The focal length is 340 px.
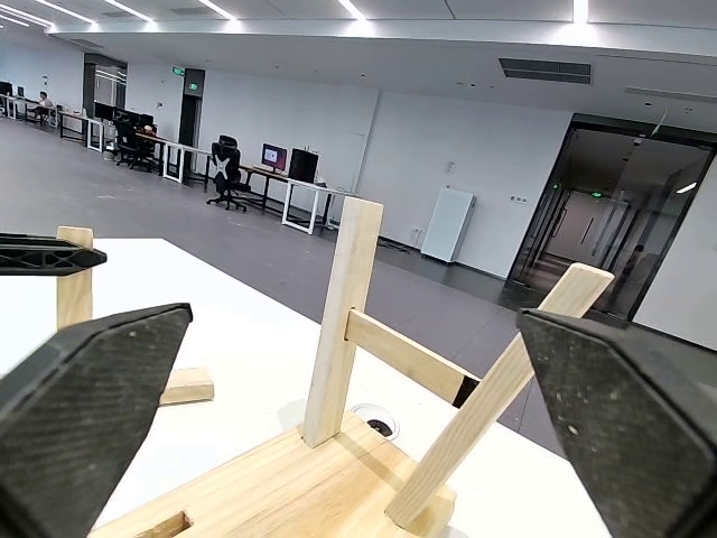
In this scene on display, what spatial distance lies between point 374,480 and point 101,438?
0.266 meters

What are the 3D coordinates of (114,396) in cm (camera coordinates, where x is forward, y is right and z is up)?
(6.4, -4.5, -2.0)

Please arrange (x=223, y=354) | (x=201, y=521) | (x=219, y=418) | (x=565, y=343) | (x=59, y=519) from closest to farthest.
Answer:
(x=59, y=519) < (x=565, y=343) < (x=201, y=521) < (x=219, y=418) < (x=223, y=354)

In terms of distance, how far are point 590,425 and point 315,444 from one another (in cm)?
26.8

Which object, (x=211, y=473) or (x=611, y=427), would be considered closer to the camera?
(x=611, y=427)

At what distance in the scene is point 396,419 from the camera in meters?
0.393

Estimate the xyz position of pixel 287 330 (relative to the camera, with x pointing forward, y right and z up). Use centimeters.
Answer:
(53.9, -11.0, -6.4)

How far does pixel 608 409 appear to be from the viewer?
2.47 inches

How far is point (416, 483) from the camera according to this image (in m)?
0.245

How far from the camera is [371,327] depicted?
0.901 ft

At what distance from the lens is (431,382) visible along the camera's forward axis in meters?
0.249

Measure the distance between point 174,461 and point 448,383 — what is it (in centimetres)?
22.2

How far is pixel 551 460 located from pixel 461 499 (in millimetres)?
160

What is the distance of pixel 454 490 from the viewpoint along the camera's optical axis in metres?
0.312

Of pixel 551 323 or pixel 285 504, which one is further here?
pixel 285 504

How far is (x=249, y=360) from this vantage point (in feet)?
1.419

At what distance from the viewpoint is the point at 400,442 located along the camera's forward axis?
357 millimetres

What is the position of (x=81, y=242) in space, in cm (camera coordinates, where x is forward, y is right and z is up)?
(25.7, -20.8, 3.6)

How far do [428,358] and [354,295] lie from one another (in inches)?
3.11

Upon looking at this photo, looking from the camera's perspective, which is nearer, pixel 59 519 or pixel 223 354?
pixel 59 519

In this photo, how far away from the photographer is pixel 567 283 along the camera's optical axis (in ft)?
0.637

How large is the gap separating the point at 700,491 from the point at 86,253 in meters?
0.328

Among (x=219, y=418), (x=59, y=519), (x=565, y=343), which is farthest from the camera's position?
(x=219, y=418)
